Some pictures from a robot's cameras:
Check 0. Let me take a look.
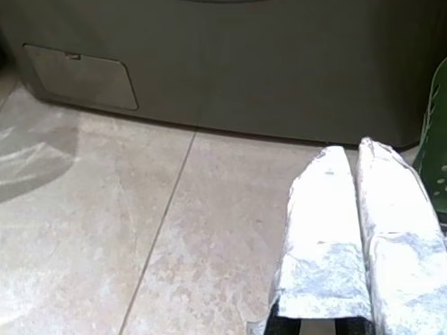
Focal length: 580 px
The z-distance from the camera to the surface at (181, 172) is 96 cm.
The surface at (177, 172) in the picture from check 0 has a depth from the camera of 96 cm.
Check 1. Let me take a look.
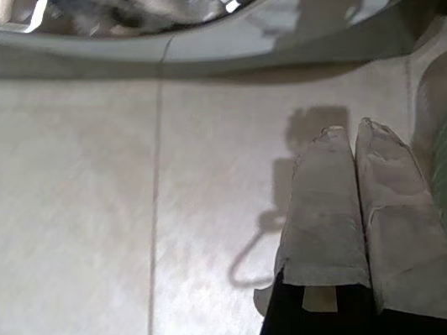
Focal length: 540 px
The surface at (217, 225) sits 74 cm from the camera.
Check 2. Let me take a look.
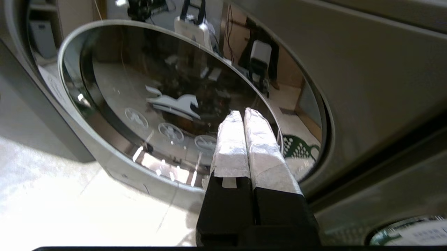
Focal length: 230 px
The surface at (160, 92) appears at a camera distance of 36 cm.
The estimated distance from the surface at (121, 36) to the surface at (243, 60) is 16 cm.
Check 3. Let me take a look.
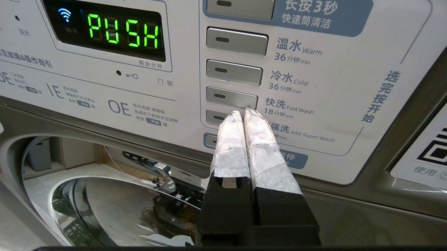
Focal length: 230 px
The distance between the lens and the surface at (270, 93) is 13 cm.
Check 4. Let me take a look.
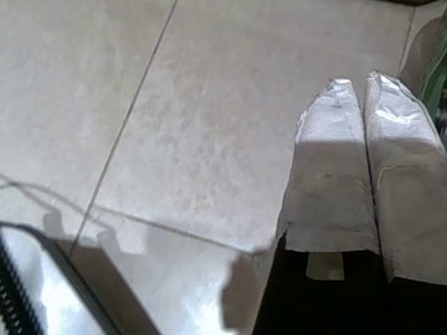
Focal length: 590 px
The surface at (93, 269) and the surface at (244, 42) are 37 cm apart.
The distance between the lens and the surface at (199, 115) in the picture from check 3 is 15 cm.
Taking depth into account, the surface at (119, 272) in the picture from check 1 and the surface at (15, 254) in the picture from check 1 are 15 cm apart.
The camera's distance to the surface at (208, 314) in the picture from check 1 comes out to 72 cm.
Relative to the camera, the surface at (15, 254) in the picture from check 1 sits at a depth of 78 cm.
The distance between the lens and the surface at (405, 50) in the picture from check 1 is 69 cm.
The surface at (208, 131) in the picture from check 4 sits 81 cm from the camera.
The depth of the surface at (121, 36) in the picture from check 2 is 29 cm.
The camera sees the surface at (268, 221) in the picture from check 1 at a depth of 73 cm.
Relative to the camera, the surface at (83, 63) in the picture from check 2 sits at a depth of 36 cm.
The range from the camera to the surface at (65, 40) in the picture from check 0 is 89 cm.
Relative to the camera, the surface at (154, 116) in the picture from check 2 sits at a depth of 42 cm.
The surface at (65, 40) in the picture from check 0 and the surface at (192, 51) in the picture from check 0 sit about 19 cm from each other.
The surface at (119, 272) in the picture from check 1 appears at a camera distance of 75 cm.
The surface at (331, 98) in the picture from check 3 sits 12 cm from the camera.
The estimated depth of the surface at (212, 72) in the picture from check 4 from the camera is 83 cm.
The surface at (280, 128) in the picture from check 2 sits 32 cm from the camera.
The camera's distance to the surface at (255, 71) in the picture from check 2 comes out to 25 cm.
